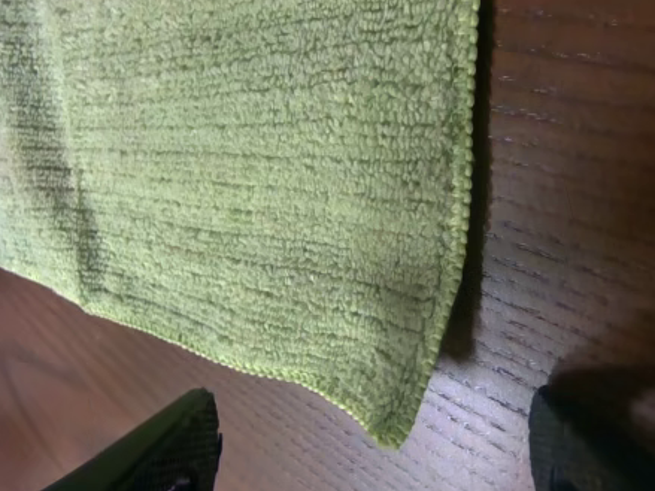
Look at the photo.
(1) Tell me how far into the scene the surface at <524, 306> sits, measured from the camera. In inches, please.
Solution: 3.6
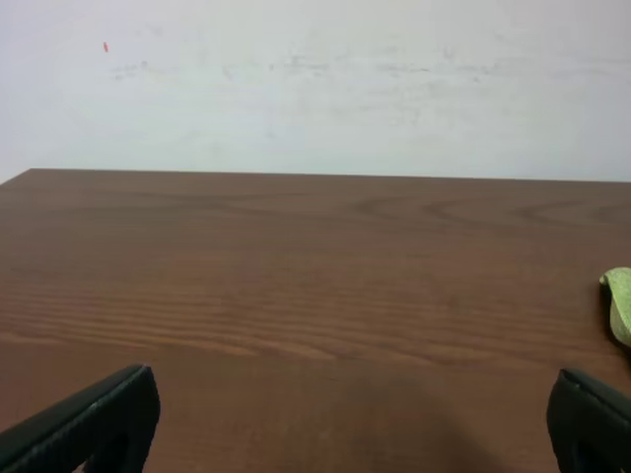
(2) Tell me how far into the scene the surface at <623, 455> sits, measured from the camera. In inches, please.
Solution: 2.6
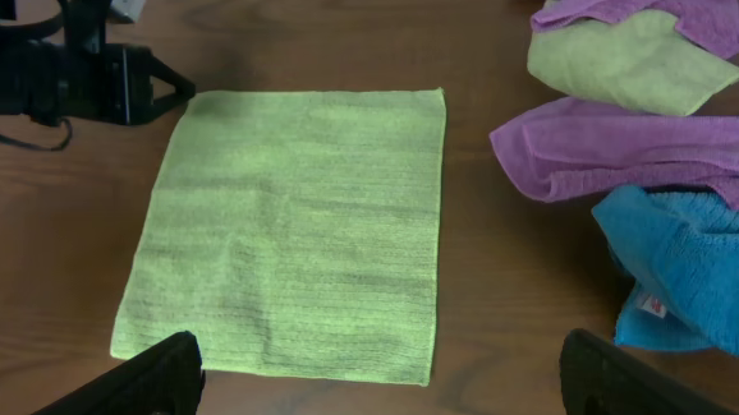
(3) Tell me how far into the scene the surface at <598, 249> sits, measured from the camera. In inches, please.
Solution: 14.1
